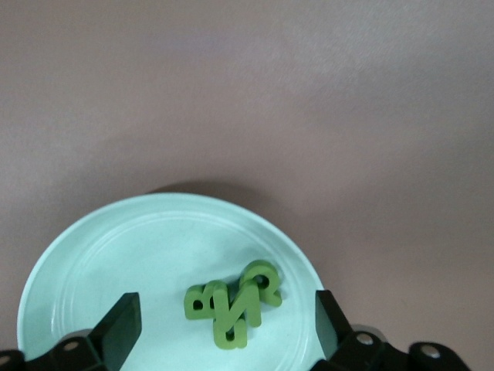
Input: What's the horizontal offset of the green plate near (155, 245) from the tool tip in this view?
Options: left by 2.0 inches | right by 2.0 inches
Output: left by 2.0 inches
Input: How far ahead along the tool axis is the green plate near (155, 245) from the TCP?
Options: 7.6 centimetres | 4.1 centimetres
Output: 4.1 centimetres
